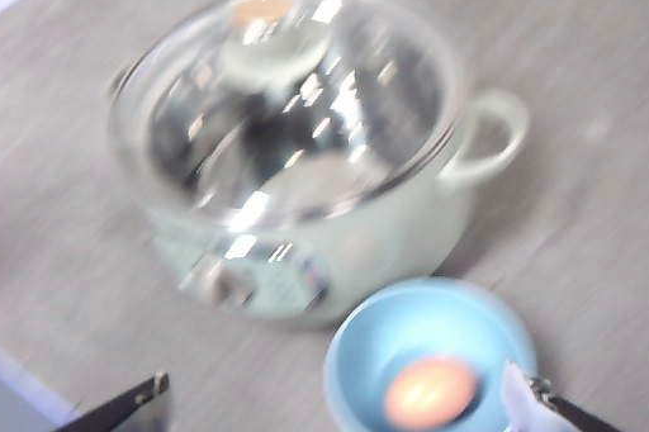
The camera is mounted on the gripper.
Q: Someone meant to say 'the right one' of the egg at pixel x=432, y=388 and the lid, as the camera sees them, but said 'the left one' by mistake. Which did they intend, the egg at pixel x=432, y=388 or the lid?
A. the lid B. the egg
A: B. the egg
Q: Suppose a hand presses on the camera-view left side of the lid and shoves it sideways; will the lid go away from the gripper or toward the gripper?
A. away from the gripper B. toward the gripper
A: B. toward the gripper
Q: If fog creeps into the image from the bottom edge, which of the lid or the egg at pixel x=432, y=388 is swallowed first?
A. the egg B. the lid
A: A. the egg
